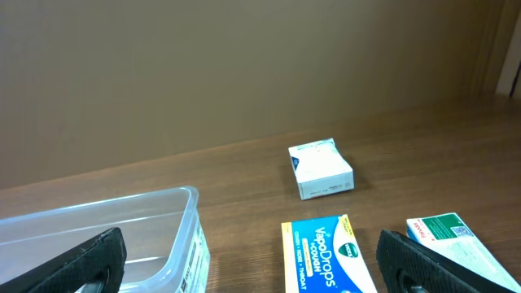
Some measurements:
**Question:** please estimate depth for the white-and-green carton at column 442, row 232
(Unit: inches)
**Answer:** approximately 10.6 inches

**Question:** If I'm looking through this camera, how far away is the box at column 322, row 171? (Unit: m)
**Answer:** approximately 0.389 meters

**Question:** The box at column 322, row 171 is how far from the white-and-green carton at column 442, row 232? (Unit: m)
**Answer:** approximately 0.161 meters

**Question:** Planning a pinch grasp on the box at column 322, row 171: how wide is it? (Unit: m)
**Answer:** approximately 0.079 meters

